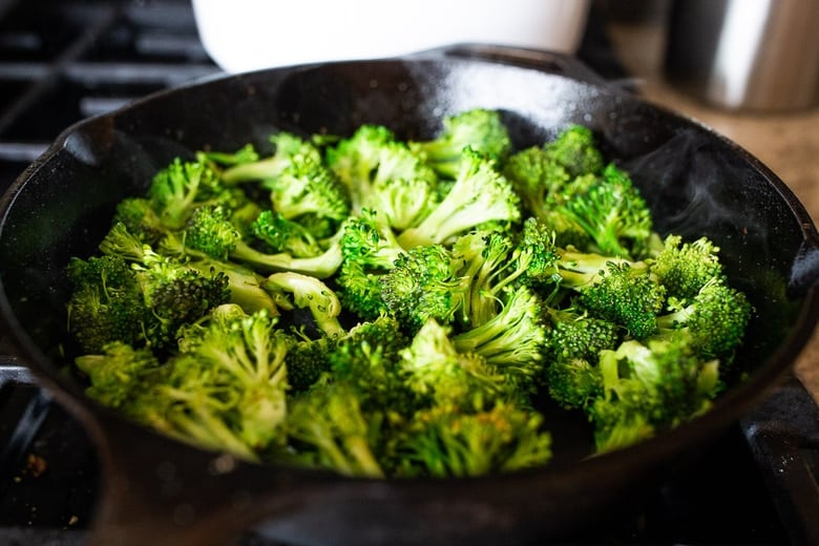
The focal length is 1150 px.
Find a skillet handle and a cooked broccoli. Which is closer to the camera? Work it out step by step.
Skillet handle: at (523, 60), depth: about 51.3 cm
Cooked broccoli: at (402, 302), depth: about 40.4 cm
Depths: 40.4 < 51.3
Closer: cooked broccoli
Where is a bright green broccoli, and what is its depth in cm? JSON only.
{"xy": [474, 441], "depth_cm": 34.2}
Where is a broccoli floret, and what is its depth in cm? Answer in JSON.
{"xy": [233, 247], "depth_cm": 43.7}
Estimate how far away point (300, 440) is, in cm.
36.1
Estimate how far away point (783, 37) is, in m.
0.632
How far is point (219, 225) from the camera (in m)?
0.435
